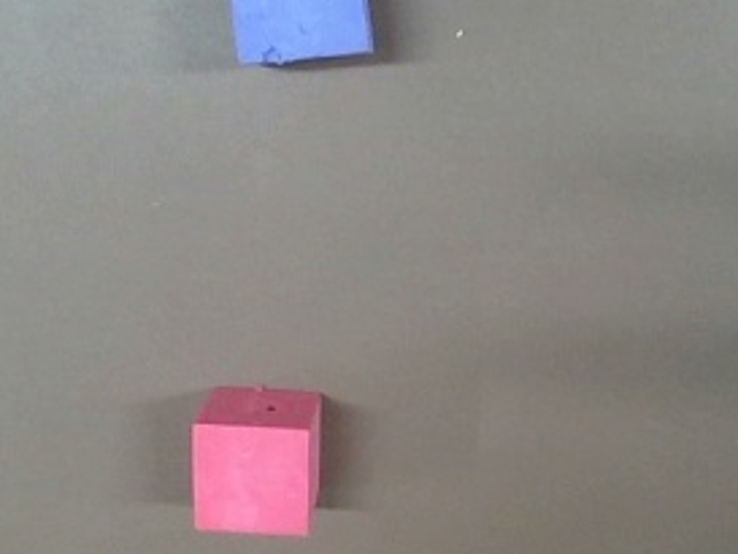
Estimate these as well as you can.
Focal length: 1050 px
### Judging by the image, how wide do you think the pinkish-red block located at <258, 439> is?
64mm.

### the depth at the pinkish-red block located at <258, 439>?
530mm.

